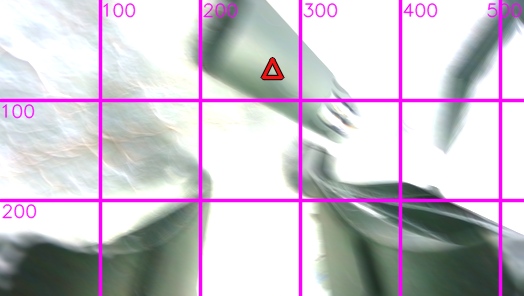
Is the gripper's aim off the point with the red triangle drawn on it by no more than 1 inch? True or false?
False
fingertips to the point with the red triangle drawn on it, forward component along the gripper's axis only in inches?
1.0
